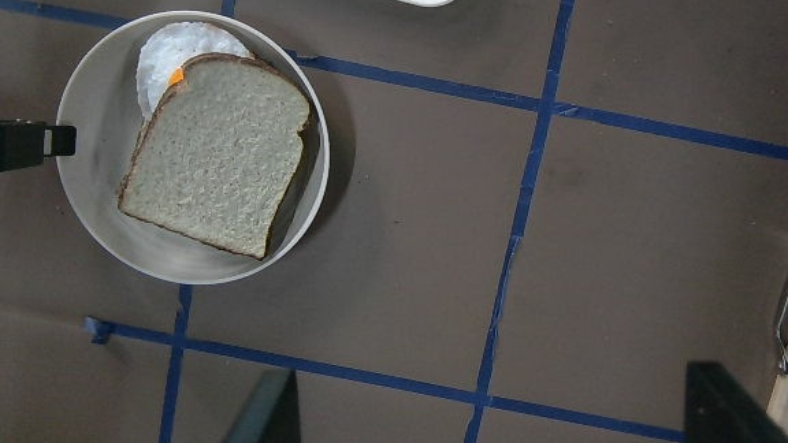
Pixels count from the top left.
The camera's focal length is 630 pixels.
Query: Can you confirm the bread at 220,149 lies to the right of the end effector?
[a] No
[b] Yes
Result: a
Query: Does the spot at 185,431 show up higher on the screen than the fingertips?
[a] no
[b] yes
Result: a
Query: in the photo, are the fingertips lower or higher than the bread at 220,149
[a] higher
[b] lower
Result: b
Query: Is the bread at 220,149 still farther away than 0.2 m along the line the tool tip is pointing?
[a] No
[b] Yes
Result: b
